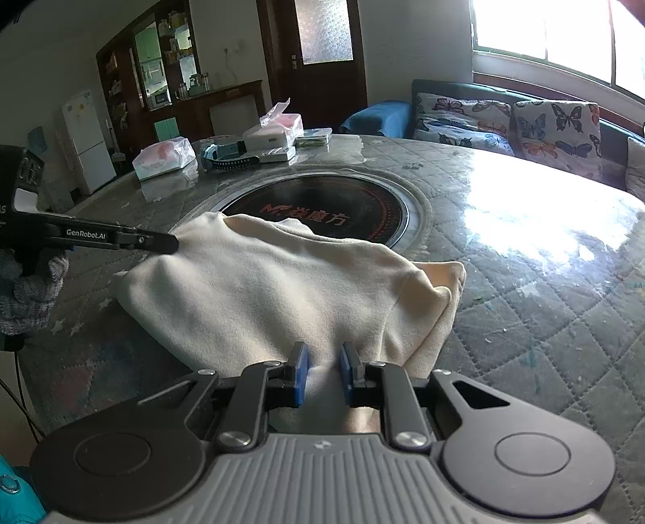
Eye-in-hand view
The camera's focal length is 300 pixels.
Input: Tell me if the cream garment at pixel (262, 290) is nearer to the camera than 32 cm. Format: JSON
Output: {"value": true}
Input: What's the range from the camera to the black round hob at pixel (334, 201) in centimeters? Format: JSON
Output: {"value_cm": 36.6}
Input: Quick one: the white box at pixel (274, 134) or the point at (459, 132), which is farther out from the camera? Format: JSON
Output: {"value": "point at (459, 132)"}
